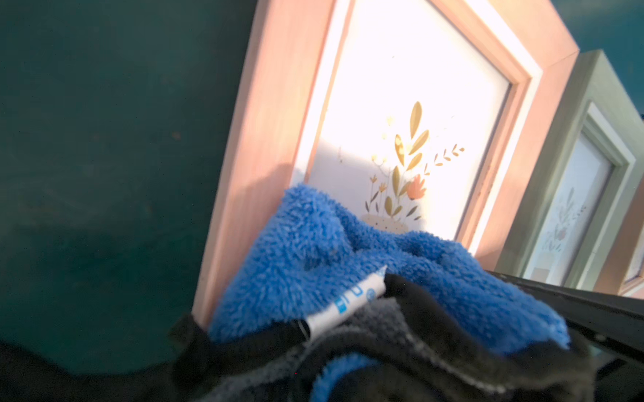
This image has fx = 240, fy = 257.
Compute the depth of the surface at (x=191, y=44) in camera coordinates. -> 6.9 cm
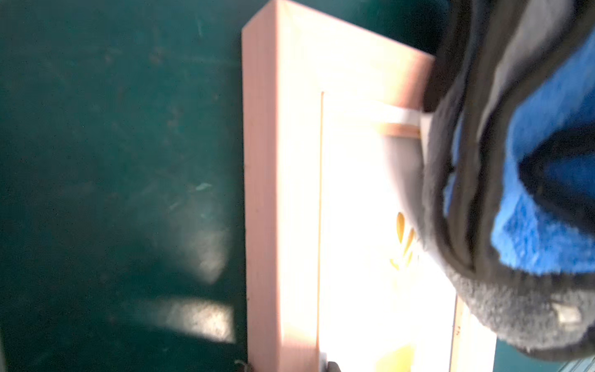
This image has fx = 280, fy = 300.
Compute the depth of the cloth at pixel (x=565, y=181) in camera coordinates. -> 10.0 cm
